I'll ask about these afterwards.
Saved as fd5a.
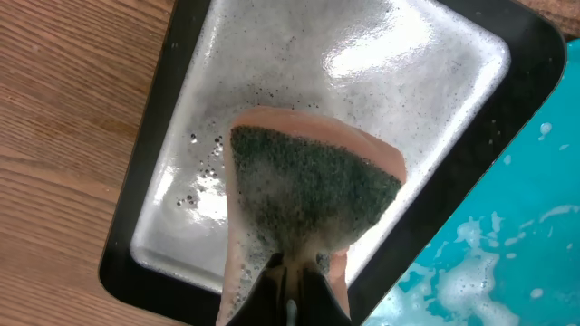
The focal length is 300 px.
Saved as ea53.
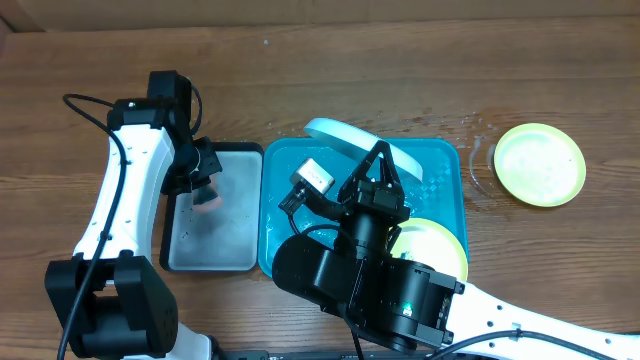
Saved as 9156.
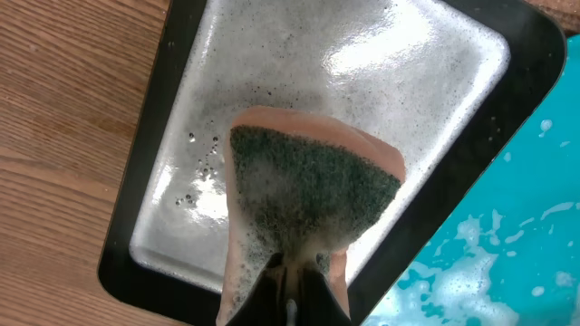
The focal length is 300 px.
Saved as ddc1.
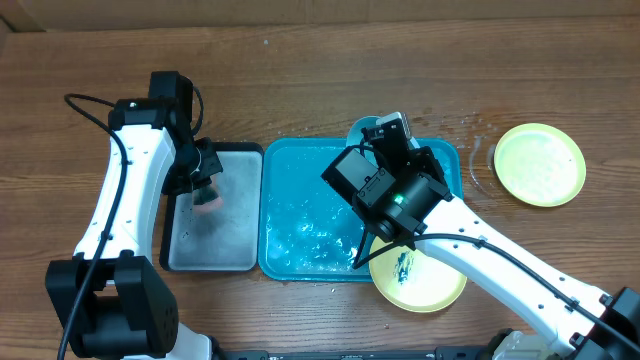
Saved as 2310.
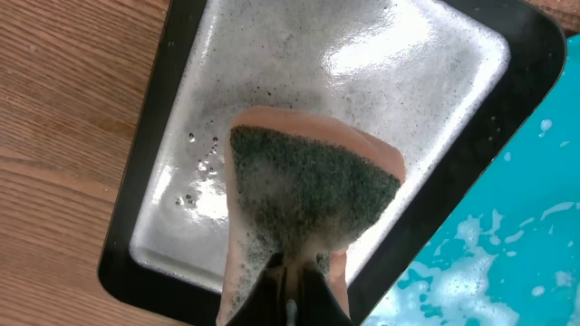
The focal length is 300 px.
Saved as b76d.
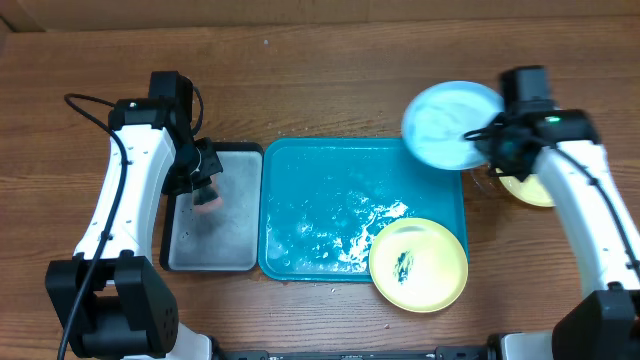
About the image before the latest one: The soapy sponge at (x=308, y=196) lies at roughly nine centimetres from the camera.
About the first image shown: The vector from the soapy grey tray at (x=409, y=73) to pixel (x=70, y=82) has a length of twenty-two centimetres.
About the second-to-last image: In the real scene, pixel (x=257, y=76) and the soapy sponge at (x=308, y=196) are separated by eleven centimetres, point to point.
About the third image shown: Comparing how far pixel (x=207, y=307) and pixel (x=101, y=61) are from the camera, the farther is pixel (x=207, y=307).
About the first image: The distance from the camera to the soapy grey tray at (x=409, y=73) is eighteen centimetres.
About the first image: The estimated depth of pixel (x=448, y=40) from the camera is seventeen centimetres.
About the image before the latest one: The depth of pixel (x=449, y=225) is twenty-two centimetres.
